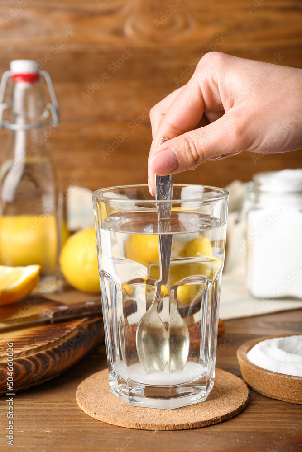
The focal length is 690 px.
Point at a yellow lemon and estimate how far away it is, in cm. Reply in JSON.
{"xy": [81, 261], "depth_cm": 62.5}
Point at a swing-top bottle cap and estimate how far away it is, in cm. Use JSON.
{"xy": [24, 70], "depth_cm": 63.4}
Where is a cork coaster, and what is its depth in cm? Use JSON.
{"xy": [161, 418], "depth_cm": 39.6}
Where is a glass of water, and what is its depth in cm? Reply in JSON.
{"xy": [175, 301], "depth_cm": 41.1}
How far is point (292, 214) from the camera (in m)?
0.63
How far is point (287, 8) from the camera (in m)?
0.86
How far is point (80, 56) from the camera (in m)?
0.86
